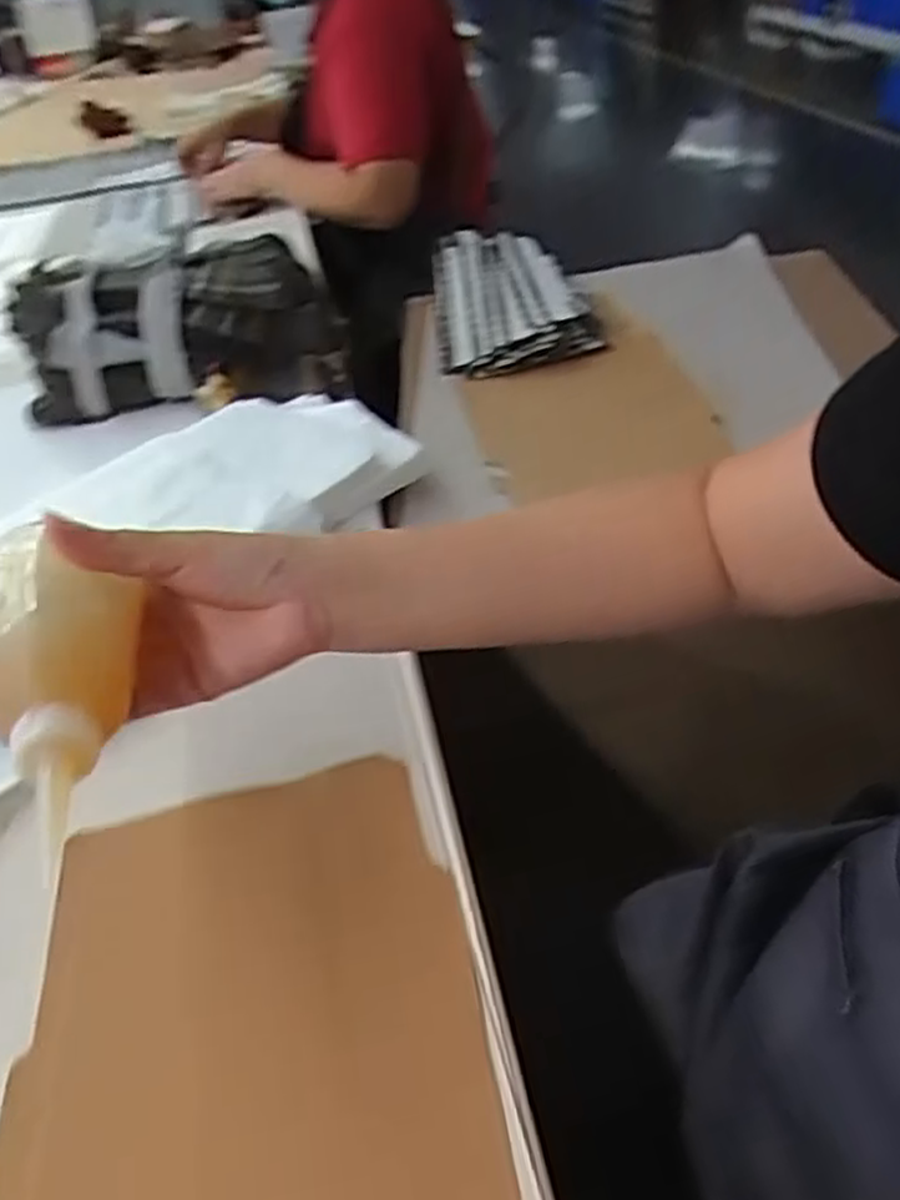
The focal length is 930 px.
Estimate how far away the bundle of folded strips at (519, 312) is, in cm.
100.5
